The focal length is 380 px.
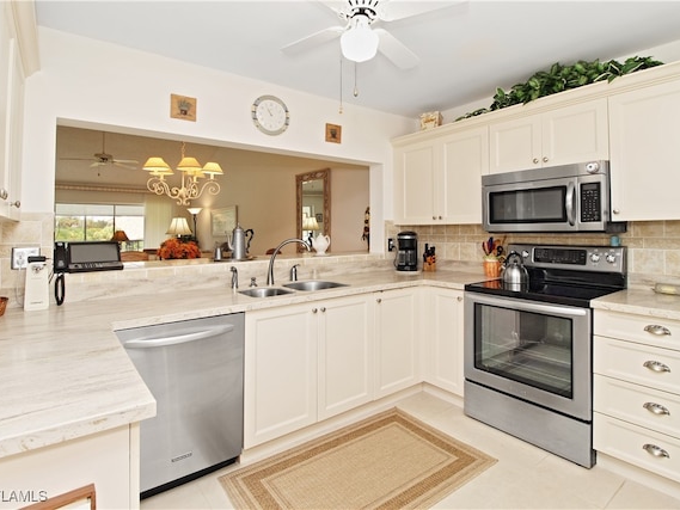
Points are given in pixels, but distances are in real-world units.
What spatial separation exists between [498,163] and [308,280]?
1654mm

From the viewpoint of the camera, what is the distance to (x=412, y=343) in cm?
285

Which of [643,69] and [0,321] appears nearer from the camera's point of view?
[0,321]

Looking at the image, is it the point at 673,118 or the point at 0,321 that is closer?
the point at 0,321

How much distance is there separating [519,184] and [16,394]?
2706 millimetres

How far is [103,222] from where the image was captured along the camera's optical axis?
880cm

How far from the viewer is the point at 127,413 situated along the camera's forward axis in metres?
0.81

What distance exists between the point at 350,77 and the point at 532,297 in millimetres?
1889

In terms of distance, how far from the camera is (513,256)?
2732 mm

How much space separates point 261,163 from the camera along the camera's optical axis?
6188mm

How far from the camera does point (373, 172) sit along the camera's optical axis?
3.54 metres

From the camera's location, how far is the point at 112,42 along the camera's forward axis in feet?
7.07

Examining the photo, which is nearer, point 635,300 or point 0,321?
point 0,321

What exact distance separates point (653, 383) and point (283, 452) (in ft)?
6.35

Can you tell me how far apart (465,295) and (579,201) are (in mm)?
890

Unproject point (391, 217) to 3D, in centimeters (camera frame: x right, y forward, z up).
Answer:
(48, 352, 35)

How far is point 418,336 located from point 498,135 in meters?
1.59

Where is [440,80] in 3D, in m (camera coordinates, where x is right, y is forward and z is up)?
(0.73, 2.72, 1.26)

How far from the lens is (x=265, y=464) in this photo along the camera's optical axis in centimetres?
207

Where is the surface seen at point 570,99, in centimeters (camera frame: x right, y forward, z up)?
(142, 229, 95)

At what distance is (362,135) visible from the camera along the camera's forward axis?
3278mm

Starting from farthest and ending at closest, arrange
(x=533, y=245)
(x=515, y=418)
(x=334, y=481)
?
(x=533, y=245) → (x=515, y=418) → (x=334, y=481)

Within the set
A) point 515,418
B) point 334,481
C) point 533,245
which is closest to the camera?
point 334,481
